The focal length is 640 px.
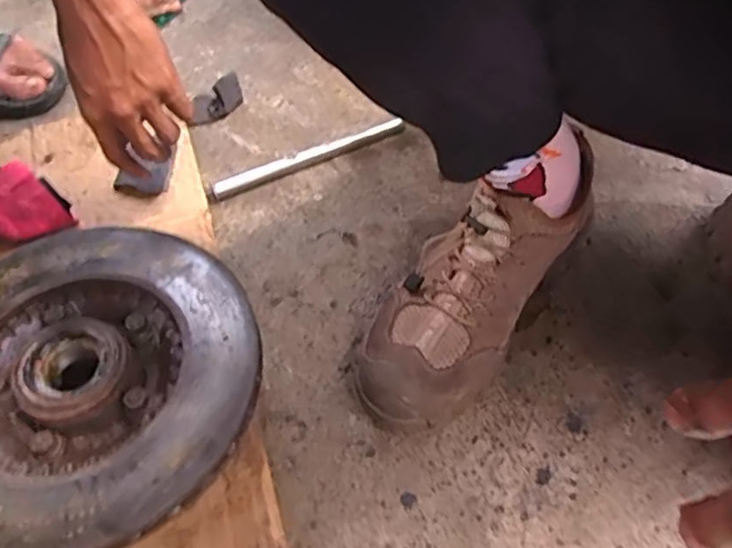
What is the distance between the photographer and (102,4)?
47.8 centimetres

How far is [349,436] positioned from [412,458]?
5.1 cm

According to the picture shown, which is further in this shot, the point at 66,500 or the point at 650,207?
the point at 650,207

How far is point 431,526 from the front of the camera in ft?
1.460

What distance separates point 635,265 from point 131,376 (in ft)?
1.420

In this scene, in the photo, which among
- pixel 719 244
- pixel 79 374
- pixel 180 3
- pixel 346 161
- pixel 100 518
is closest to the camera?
pixel 100 518

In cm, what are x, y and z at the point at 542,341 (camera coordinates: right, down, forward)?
(14.7, 5.7, 52.8)

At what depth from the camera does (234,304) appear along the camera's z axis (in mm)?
458

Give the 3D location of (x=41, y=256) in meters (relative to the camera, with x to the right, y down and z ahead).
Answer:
(-0.245, -0.013, 0.492)

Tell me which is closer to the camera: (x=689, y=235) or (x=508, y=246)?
(x=508, y=246)

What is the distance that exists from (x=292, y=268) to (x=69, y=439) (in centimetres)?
23.8

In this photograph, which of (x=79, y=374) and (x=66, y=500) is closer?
(x=66, y=500)

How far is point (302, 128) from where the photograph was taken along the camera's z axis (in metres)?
0.698

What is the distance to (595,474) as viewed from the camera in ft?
1.510

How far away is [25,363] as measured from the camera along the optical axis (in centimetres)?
43.1

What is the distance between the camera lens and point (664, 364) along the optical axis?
1.650 ft

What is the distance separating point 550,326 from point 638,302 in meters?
0.084

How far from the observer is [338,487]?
1.530ft

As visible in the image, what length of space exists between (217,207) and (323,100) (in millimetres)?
187

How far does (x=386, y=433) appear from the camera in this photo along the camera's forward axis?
48.8 cm

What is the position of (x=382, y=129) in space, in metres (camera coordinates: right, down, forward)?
(0.018, -0.150, 0.675)

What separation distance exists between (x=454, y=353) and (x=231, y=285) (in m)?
0.171

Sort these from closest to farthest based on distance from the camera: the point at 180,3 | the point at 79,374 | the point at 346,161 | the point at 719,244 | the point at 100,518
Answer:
the point at 100,518, the point at 79,374, the point at 719,244, the point at 346,161, the point at 180,3
